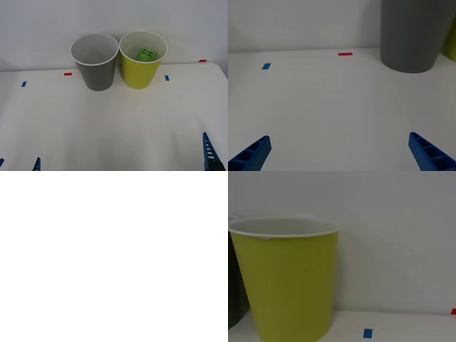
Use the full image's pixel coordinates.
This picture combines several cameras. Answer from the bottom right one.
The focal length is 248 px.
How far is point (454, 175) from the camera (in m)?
0.516
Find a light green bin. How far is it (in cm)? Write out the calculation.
Pixel: (291, 283)
Opposite edges: (244, 283), (333, 281)
Span in pixels = sqrt((333 - 244)^2 + (283 - 281)^2) = 89 px
Real span: about 16.6 cm
Depth = focal length * real span / span in pixels = 248 * 16.6 / 89 = 46.3 cm
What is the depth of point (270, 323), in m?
0.465
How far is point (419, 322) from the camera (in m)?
0.617
